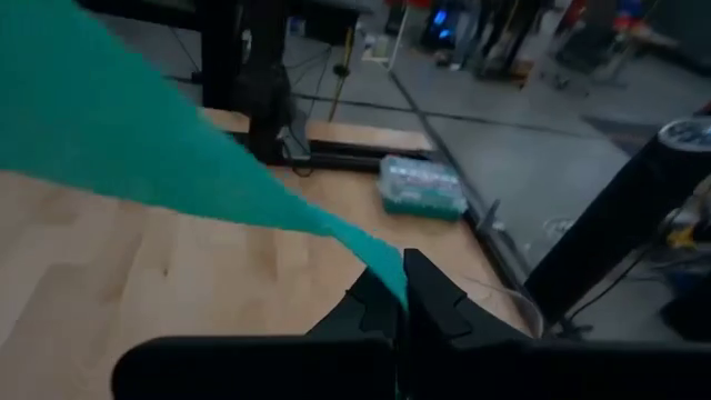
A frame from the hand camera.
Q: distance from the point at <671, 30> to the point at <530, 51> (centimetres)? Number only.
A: 163.4
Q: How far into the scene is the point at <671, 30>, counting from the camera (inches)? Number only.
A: 174.5
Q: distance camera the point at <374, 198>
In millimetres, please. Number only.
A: 656
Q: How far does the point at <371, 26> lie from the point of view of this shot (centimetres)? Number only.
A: 437.9
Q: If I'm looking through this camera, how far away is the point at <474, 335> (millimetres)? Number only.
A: 58
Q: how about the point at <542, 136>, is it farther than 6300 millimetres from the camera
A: No
